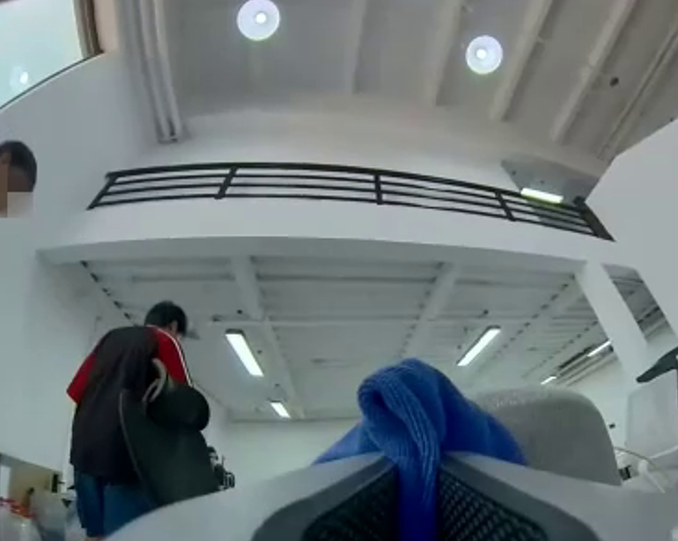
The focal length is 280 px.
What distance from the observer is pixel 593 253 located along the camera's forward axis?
88.76 inches

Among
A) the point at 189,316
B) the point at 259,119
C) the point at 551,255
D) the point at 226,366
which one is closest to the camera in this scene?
the point at 551,255

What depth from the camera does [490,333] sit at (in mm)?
3031

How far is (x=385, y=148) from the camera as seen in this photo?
149.55 inches

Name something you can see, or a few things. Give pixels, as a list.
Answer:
- blue cloth (416, 462)

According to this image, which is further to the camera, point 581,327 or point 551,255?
point 581,327

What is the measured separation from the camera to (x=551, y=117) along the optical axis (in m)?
4.57

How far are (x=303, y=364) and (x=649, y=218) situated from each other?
16.957ft

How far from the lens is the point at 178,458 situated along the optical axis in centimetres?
67.3

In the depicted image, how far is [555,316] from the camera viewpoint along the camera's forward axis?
10.162 ft

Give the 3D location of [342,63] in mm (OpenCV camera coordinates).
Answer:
(-93, -3354, 4193)

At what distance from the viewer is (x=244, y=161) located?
3.26 m

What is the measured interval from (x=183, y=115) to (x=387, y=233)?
144.25 inches

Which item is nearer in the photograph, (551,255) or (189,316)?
(551,255)

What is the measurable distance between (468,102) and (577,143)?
9.209 feet

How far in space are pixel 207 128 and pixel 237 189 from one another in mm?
1758

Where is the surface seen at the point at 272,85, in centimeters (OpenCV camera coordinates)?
(-119.0, -302.6, 440.5)

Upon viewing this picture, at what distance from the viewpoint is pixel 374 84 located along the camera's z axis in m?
4.61
